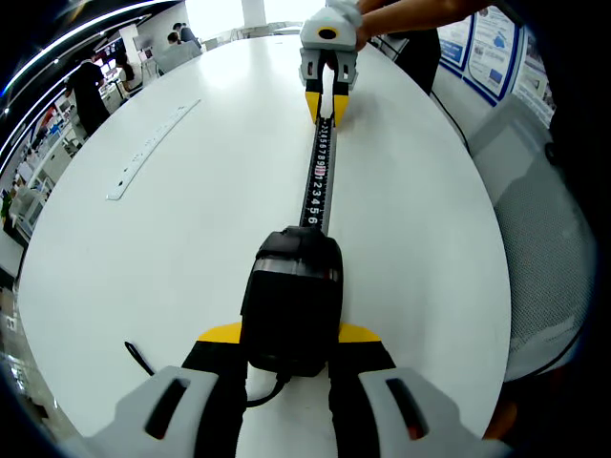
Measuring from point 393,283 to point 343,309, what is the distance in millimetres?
51

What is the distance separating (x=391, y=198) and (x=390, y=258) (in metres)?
0.07

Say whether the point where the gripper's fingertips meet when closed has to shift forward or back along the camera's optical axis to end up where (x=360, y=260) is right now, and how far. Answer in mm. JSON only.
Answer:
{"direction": "forward", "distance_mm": 53}

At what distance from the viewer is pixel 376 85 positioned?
1.235 ft

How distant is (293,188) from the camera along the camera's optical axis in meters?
0.21

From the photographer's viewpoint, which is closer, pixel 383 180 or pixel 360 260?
pixel 360 260

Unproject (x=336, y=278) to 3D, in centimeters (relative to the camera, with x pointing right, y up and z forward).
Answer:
(1.6, -1.9, 7.9)

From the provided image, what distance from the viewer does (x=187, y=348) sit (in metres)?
0.13

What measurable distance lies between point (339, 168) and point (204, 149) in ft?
0.61

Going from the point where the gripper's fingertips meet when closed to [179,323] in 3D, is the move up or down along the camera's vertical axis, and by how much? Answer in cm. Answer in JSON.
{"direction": "down", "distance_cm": 2.3}

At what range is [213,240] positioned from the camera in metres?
0.18

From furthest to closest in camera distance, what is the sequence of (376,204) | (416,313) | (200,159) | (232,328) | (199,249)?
(200,159) > (376,204) > (199,249) > (416,313) > (232,328)

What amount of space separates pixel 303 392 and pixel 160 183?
0.28 meters

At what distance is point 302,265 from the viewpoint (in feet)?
0.26

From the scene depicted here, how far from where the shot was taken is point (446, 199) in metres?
0.20

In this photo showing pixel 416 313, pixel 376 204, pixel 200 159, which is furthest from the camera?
pixel 200 159

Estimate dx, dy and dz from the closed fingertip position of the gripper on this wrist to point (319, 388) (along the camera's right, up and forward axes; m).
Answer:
(0.014, -0.061, 0.002)

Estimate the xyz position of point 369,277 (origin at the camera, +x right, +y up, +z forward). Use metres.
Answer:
(0.063, -0.040, 0.160)

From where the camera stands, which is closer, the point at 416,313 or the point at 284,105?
the point at 416,313

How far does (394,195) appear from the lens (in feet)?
0.66

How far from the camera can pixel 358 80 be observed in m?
0.39

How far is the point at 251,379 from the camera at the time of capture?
121mm

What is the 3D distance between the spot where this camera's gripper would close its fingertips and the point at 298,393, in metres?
0.07

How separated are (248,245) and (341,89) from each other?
0.775 feet

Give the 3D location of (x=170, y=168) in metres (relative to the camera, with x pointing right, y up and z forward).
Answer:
(-0.177, 0.088, 0.235)

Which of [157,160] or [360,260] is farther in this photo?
[157,160]

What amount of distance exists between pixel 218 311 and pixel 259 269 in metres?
0.10
